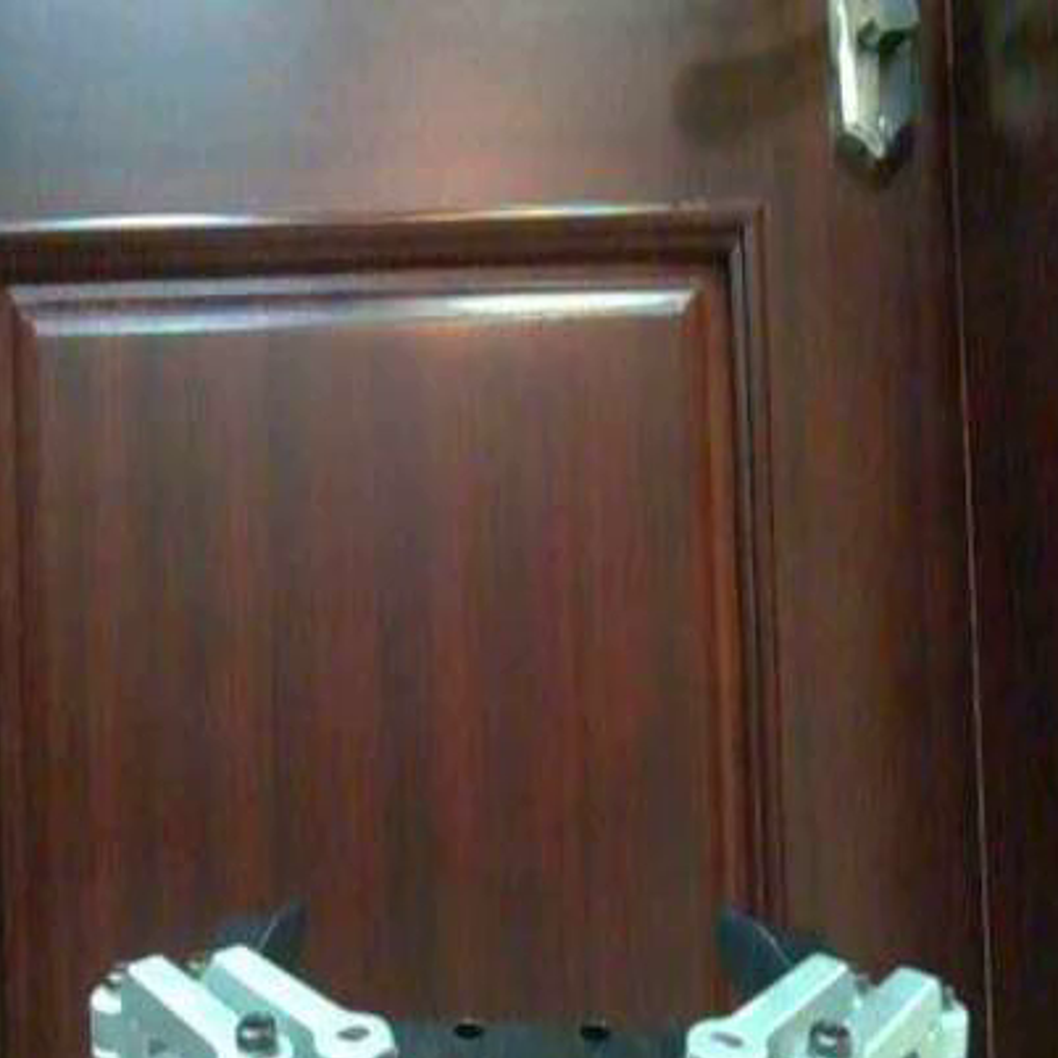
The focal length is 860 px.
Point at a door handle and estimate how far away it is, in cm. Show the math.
Location: (875, 103)
Edges: (832, 84), (917, 84)
Span in the image = 917 - 832 = 85 px
Actual span ≈ 4.7 cm
Distance from the camera = focal length * actual span / span in the image = 860 * 4.7 / 85 = 47.6 cm
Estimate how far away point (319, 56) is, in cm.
46.7
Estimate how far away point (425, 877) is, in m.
0.46
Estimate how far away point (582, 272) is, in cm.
47.6
